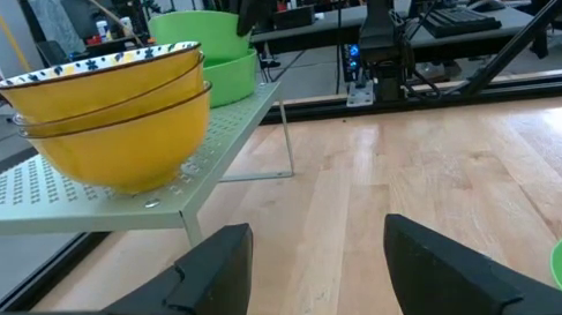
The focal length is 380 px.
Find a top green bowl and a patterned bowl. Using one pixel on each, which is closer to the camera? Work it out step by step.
Top green bowl: pixel (205, 25), depth ≈ 39.4 cm
Patterned bowl: pixel (54, 94), depth ≈ 18.3 cm
Compare the depths: 18.3 < 39.4
Closer: patterned bowl
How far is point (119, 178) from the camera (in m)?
0.222
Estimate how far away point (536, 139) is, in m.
0.511
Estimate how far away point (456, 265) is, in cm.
7.2
